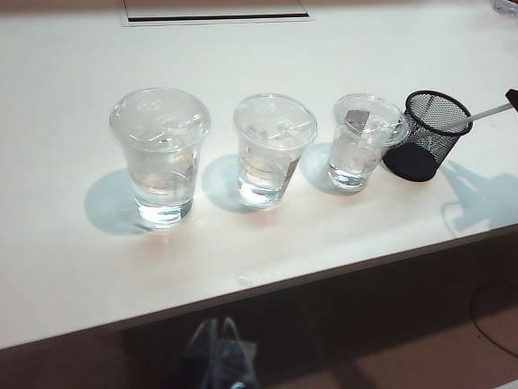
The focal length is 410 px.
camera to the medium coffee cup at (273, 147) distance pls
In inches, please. 17.2 in from the camera.
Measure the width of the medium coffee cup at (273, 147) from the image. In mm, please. Around 76 mm across.
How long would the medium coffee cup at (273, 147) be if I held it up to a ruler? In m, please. My estimate is 0.135 m.
